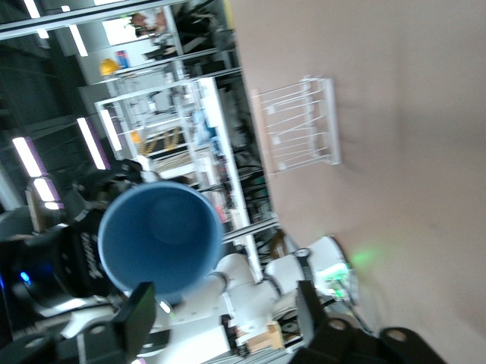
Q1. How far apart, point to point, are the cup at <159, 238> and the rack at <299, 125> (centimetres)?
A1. 84.2 centimetres

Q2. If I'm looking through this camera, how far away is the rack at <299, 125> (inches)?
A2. 38.9 inches

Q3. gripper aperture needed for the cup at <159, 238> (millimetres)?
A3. 78 millimetres

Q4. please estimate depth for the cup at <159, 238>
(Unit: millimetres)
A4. 217 millimetres

